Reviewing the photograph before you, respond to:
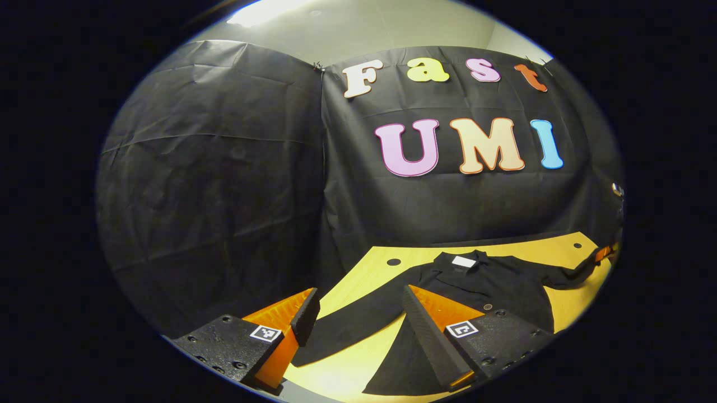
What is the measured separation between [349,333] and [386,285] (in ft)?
0.637

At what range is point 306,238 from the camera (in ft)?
2.508

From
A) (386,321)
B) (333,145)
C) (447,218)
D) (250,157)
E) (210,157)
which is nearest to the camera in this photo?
(386,321)

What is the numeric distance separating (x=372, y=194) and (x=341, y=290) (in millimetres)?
563

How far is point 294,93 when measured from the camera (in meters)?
0.750

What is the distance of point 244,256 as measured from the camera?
0.473 metres

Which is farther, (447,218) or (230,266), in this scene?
(447,218)

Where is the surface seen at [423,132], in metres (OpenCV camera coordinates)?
(0.302, -0.375, 0.724)

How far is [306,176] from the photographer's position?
83.0 cm

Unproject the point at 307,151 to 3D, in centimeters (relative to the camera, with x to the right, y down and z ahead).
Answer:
(-25.7, -30.2, 84.3)

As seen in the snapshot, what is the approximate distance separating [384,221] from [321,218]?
33.4 cm

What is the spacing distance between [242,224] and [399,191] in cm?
67.7

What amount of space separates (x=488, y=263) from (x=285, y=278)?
736 mm

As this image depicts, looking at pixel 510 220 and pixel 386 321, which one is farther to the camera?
pixel 510 220

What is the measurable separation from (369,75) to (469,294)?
1267mm

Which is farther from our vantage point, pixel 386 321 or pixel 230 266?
pixel 230 266

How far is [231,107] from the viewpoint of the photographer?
44.6 centimetres

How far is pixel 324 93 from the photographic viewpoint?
970mm

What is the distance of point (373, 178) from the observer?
0.871m

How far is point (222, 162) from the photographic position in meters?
0.437

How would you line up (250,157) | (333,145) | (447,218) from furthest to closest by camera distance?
(333,145) > (447,218) > (250,157)

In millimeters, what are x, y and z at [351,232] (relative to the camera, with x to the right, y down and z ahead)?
(-38, 187, 988)

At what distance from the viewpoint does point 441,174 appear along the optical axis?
0.718 m
